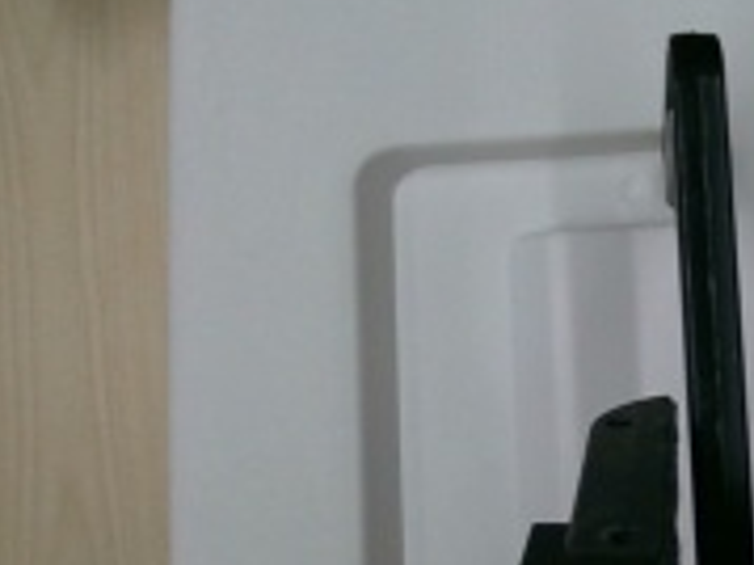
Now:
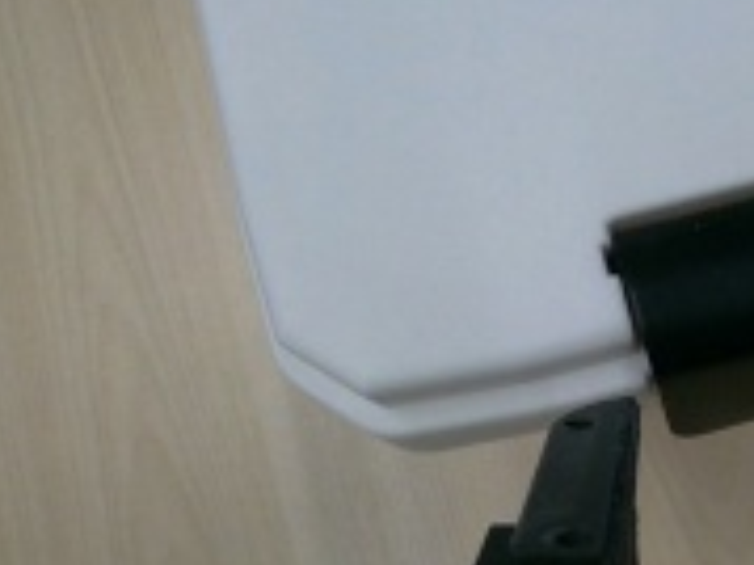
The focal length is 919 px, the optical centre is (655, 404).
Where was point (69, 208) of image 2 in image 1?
[50, 507]
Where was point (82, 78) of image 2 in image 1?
[86, 376]
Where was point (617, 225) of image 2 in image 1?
out of view
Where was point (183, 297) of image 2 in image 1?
out of view
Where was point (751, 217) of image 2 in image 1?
out of view
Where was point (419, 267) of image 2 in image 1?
out of view
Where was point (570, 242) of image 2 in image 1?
out of view
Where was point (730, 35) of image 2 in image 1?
out of view
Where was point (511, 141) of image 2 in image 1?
out of view
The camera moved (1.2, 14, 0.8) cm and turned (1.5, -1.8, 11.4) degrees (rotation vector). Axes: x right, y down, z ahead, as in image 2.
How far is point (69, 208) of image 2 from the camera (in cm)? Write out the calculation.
Match in image 1: (50, 507)
Lens distortion: small
With the camera's turn undone = (50, 507) rotated by (-1.5, 1.8, -11.4) degrees = (121, 642)
Parallax in y = 642 - 208 = 434 px
Pixels from centre = 642 - 404 = 238 px
Depth = (focal length · move down - pixels from centre · move ahead) / parallax = (919 · 14 - 238 · 0.8) / 434 = (12866 - 190.4) / 434 = 12675.6 / 434 = 29.2 cm
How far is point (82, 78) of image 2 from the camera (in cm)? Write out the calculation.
Match in image 1: (86, 376)
Lens distortion: small
With the camera's turn undone = (86, 376) rotated by (-1.5, 1.8, -11.4) degrees = (132, 508)
Parallax in y = 508 - 78 = 430 px
Pixels from centre = 508 - 404 = 104 px
Depth = (focal length · move down - pixels from centre · move ahead) / parallax = (919 · 14 - 104 · 0.8) / 430 = (12866 - 83.2) / 430 = 12782.8 / 430 = 29.7 cm
